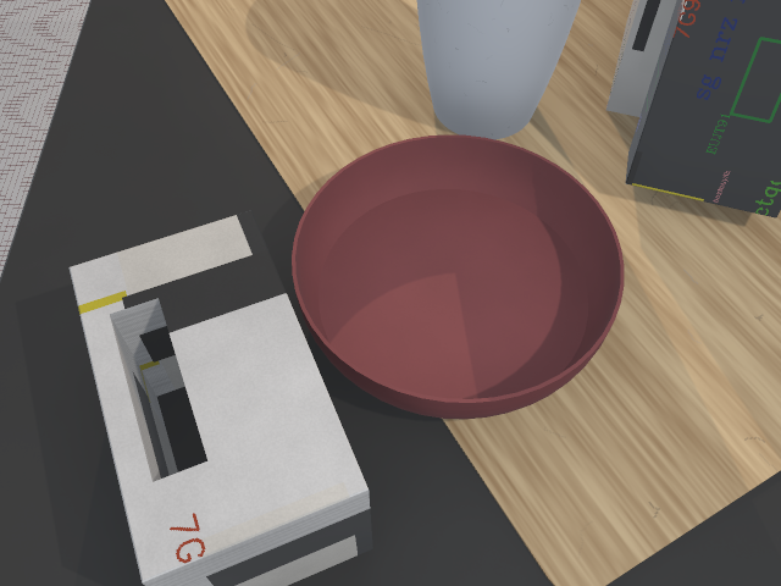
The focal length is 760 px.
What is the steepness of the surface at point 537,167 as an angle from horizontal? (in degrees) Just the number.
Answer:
87
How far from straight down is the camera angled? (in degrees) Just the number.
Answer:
34
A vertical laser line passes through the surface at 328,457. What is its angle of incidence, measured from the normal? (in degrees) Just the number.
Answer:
0
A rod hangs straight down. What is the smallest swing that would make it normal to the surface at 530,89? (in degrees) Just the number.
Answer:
80
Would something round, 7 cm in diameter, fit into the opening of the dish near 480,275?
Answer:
yes
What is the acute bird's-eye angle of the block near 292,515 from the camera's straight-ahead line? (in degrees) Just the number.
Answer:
23
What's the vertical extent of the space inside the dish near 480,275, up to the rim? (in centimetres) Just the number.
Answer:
3
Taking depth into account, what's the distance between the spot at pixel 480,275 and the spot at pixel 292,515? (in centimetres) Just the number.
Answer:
15
